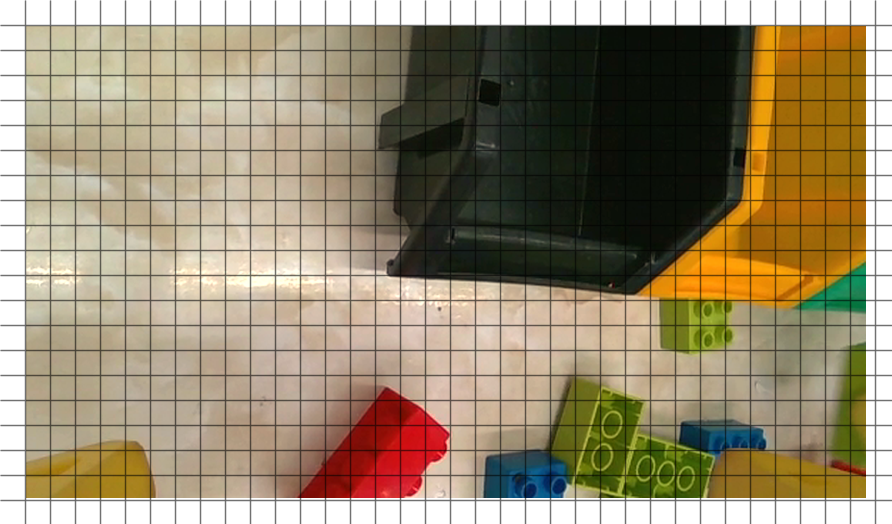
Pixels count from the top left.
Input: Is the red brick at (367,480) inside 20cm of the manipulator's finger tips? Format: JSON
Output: {"value": true}
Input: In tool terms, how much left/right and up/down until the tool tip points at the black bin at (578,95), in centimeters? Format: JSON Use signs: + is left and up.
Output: {"left_cm": -7.1, "up_cm": 2.9}
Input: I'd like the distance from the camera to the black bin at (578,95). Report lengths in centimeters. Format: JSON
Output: {"value_cm": 27.0}
